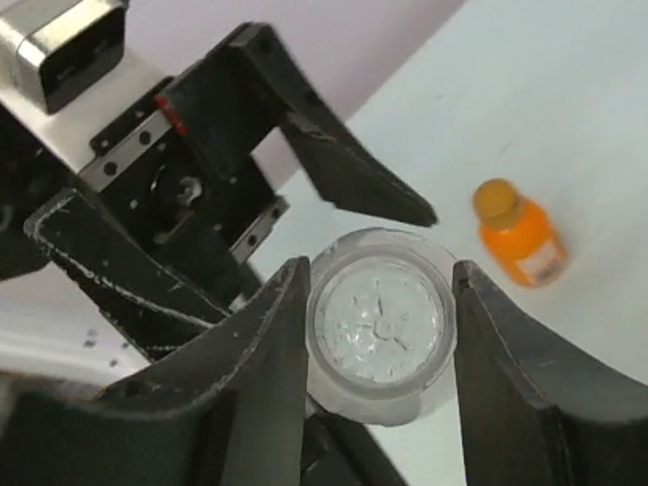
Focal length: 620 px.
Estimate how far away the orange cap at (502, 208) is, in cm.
53.1
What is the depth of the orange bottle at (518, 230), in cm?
54.7
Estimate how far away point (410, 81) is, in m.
0.846
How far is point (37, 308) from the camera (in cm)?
53.5
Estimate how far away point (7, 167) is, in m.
0.307
